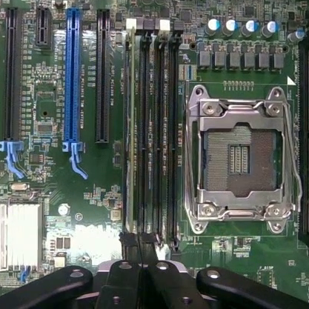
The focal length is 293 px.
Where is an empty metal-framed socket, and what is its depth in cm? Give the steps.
Position in the image: (242, 155)
Endpoints: (242, 100), (242, 220)
Size in pixels = 220 - 100 = 120 px
Real size ~ 8.3 cm
Depth = focal length * real size / size in pixels = 293 * 8.3 / 120 = 20.3 cm
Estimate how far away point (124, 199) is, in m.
0.202
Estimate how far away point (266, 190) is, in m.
0.204
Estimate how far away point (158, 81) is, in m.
0.204
